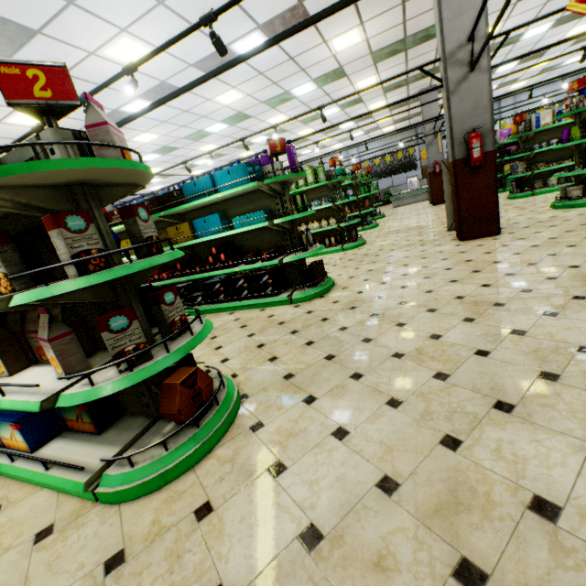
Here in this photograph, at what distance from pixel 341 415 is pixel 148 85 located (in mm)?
8443

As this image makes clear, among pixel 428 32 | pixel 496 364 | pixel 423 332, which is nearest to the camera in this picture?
pixel 496 364

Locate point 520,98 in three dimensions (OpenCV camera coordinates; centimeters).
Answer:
(1480, -1266, 1906)

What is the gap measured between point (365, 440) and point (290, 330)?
6.61ft

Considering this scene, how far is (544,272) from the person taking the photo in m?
3.48

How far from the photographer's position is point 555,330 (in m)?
2.35

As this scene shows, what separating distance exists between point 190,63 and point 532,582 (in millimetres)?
8756

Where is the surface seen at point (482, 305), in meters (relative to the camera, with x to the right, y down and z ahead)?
(1.99, 0.13, 3.06)

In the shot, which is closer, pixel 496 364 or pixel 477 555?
pixel 477 555

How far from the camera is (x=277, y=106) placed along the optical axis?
34.2 feet

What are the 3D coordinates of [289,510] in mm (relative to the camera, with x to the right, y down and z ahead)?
(-16, 1091, 1470)

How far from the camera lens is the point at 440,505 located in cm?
132

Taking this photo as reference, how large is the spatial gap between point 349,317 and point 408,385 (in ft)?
5.09

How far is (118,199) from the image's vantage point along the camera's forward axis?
2.07 meters

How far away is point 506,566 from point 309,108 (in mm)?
13284

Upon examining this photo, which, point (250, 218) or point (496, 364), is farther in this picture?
point (250, 218)

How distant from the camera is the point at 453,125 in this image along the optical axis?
17.5 ft

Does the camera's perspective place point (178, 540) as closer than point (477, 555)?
No

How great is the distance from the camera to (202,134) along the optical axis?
11.2m

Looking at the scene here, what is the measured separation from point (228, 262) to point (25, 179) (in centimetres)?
349

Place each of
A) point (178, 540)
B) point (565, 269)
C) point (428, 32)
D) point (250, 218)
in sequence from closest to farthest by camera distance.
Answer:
point (178, 540) < point (565, 269) < point (250, 218) < point (428, 32)

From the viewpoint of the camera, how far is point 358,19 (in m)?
6.47

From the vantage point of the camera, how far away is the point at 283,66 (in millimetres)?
7672
